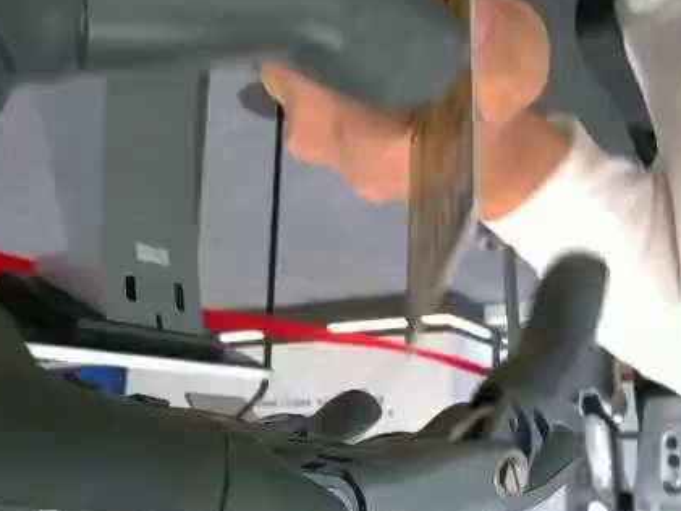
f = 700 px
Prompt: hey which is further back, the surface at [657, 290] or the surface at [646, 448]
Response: the surface at [646, 448]

